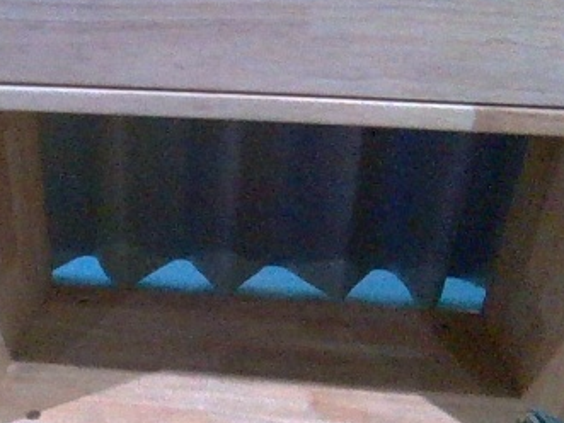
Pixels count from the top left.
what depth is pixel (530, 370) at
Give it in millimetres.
724 mm
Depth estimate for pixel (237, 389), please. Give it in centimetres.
73.2 cm
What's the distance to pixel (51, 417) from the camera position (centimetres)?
66.2 cm
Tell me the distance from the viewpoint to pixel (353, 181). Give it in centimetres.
82.5 cm
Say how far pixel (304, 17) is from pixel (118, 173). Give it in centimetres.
44.5 cm
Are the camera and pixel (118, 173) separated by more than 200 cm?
no
